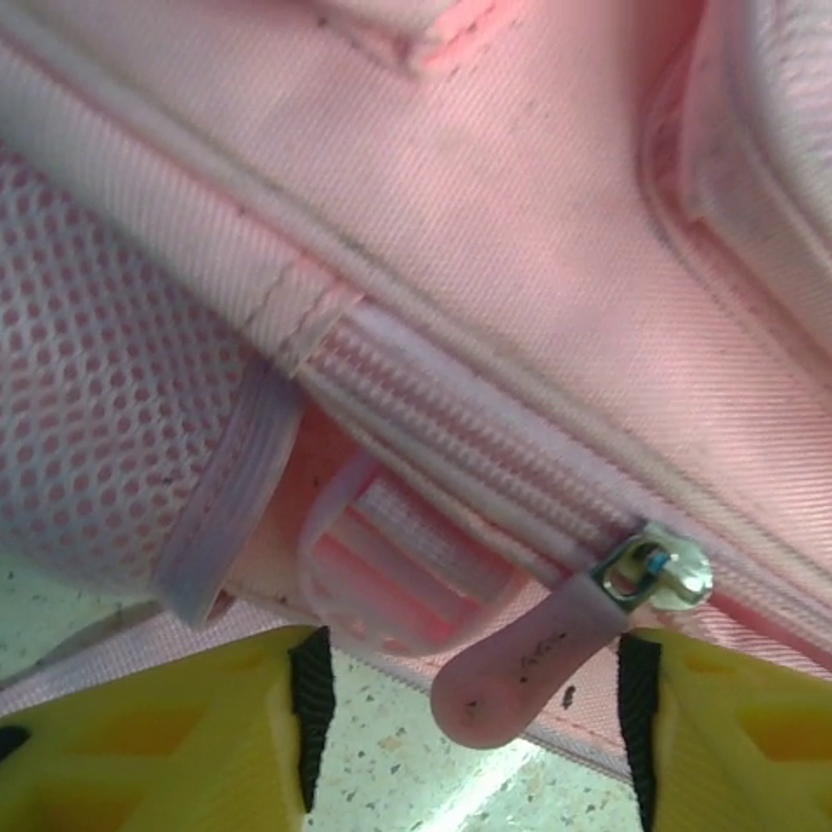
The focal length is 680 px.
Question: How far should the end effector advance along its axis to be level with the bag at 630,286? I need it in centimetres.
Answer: The bag at 630,286: 1.6 cm.

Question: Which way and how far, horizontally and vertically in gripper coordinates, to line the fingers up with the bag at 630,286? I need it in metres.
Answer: You'd move 0.020 m right and 0.049 m up.

